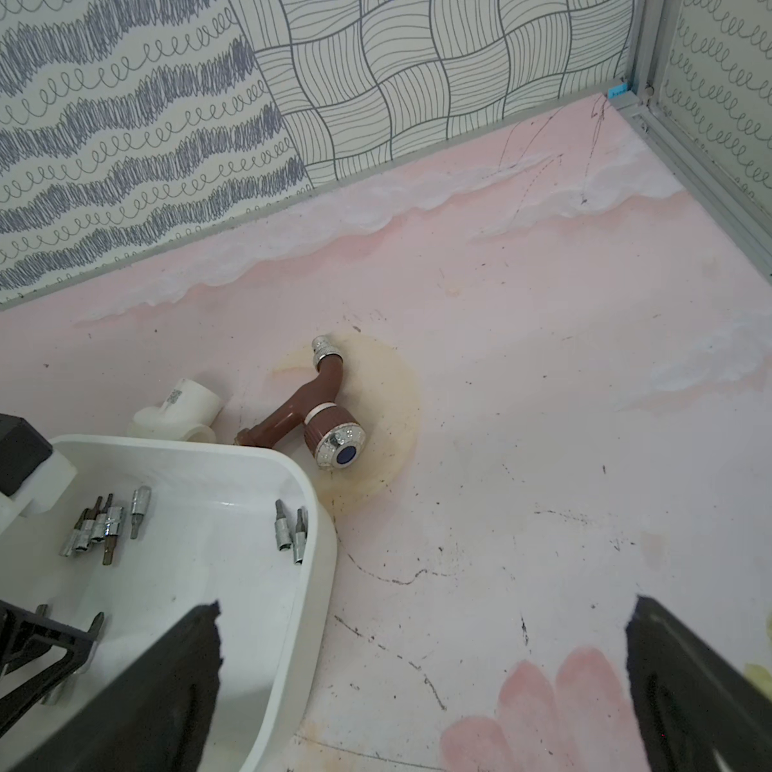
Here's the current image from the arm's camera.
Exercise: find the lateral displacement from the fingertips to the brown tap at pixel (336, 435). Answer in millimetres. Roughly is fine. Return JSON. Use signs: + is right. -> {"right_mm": -58}
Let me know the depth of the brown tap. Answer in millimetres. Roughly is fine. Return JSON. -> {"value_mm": 292}
